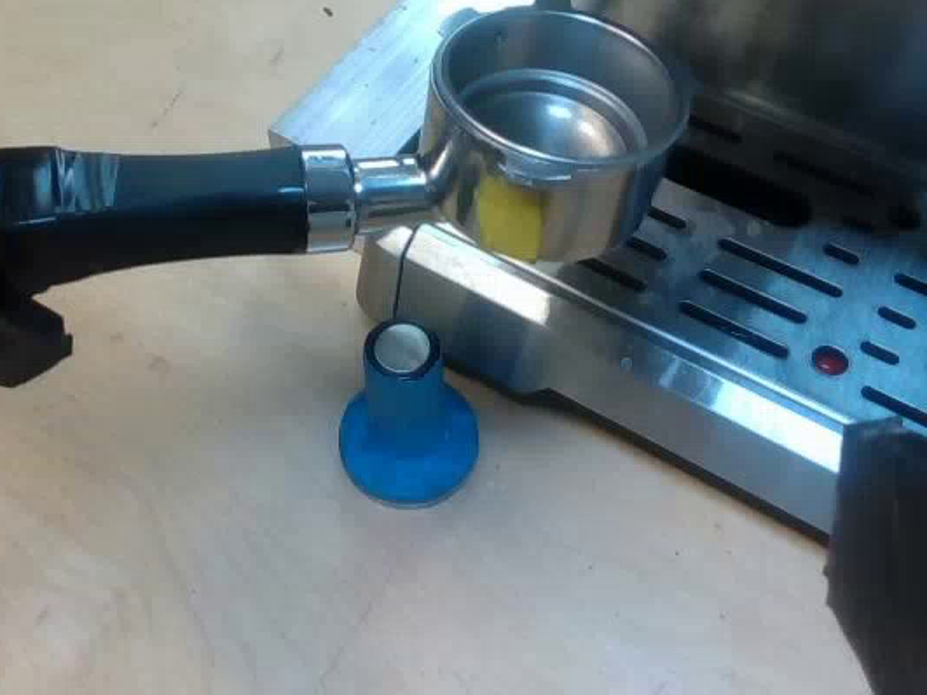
The segment joining the blue tamper near (407, 425) and the metal holder near (561, 119) has a length of 125 mm.
The blue tamper is roughly 48 mm across.
Between the metal holder and the blue tamper, the one that lies farther from the camera is the blue tamper.
